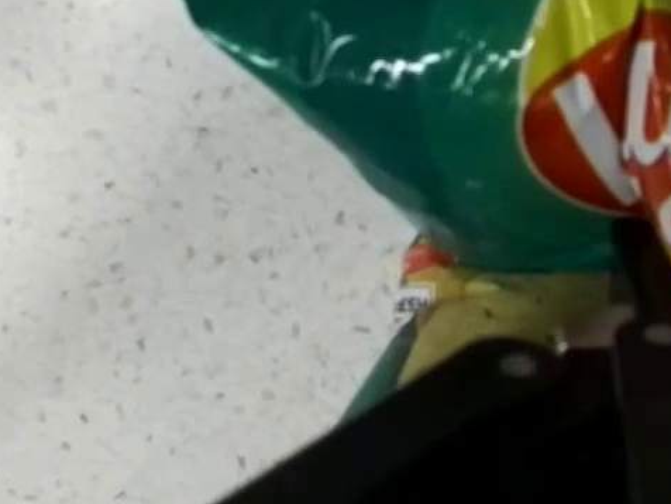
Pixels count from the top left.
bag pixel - (x=423, y=89)
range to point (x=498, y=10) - 0.13 meters
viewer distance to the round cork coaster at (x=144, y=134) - can't see any round cork coaster
